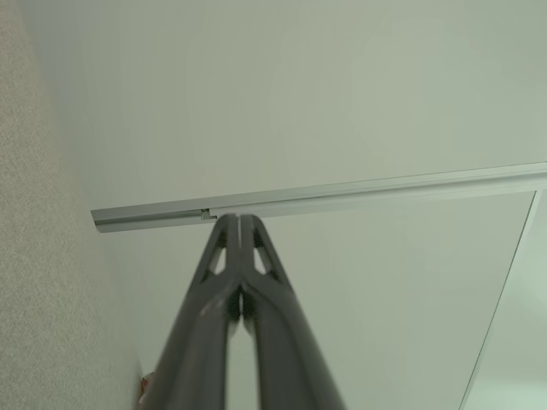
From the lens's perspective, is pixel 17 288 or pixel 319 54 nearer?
pixel 17 288

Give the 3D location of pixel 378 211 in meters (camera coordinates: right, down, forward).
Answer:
(0.234, 0.013, 0.856)

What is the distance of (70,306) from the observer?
12.87 inches

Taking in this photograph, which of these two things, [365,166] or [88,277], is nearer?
[88,277]

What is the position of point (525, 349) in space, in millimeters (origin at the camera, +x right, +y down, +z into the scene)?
(779, 449, 1190)

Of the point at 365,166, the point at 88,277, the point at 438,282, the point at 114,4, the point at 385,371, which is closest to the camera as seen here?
the point at 88,277

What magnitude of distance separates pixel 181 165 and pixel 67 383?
0.480 meters

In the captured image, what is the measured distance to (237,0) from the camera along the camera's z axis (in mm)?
588

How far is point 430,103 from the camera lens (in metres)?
0.733

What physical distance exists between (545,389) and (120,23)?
66.87 inches

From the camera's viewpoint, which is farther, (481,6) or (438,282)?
(438,282)

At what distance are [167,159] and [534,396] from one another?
1.502 m

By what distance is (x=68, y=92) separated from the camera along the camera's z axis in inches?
24.24

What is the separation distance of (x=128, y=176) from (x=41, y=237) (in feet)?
1.461

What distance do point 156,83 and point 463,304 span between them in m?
0.967

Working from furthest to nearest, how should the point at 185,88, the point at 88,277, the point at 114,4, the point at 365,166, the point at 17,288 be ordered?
the point at 365,166 > the point at 185,88 > the point at 114,4 > the point at 88,277 > the point at 17,288

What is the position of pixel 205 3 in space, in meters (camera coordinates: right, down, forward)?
(-0.110, -0.325, 0.583)

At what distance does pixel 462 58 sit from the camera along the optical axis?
0.693 meters

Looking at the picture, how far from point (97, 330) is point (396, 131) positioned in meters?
0.633

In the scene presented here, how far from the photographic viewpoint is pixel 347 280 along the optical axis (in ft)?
3.115

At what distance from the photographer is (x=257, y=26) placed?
61.4 centimetres

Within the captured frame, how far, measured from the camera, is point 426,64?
69.1cm

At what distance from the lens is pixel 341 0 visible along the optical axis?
0.614 meters
